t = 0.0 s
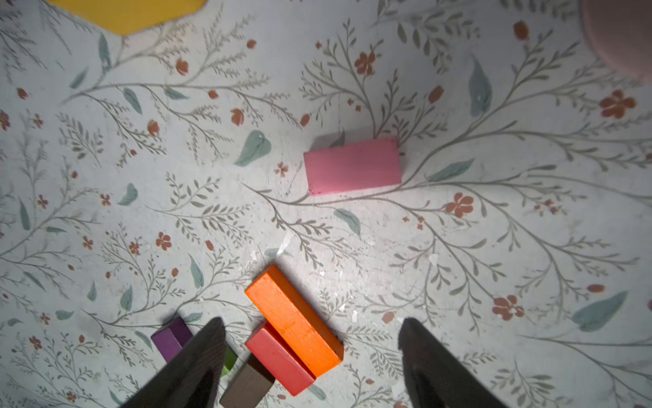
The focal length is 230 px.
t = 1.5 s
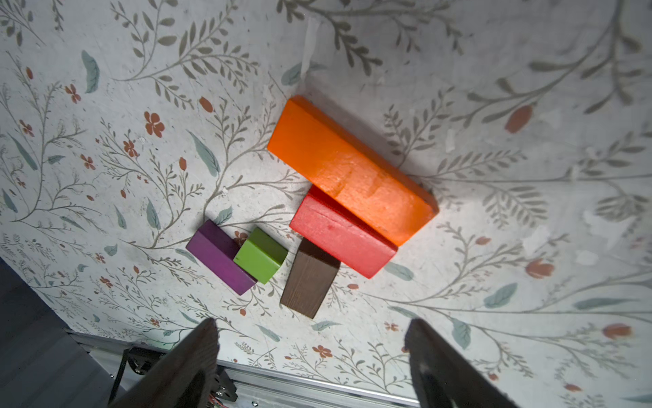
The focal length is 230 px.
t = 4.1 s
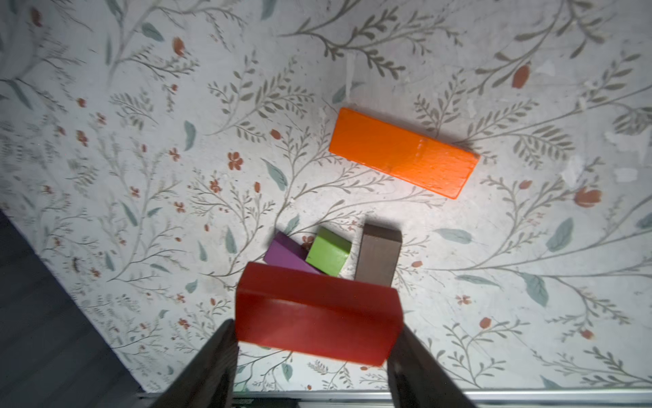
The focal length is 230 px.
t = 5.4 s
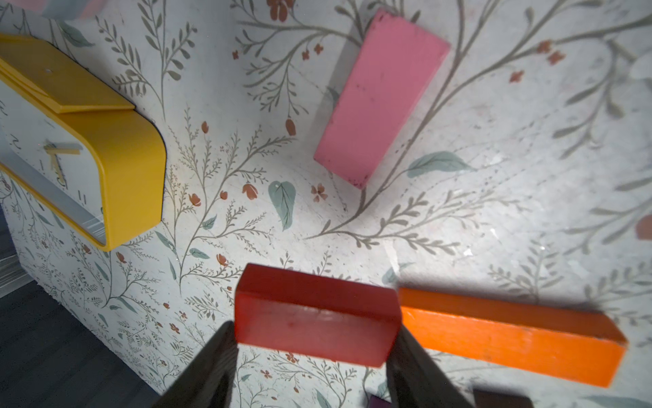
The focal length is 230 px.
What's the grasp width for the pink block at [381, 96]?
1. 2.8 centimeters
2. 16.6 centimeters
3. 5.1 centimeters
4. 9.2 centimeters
1

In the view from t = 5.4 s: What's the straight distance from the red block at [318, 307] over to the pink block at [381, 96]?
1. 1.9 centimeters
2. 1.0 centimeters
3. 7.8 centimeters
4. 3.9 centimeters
3

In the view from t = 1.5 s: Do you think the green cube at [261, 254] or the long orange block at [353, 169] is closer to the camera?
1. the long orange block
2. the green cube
1

